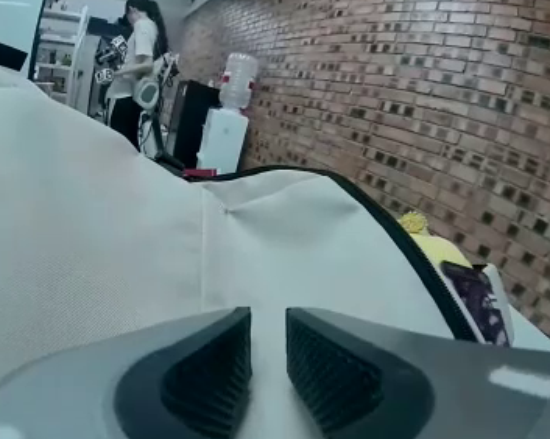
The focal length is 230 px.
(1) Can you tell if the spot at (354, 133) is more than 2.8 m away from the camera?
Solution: no
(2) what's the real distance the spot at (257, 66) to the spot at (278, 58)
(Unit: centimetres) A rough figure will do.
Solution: 26 cm
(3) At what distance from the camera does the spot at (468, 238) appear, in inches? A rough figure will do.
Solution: 31 in
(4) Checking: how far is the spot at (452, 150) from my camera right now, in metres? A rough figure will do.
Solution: 0.80 m
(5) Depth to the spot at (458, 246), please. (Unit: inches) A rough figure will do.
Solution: 32 in
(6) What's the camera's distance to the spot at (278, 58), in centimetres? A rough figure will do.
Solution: 152 cm
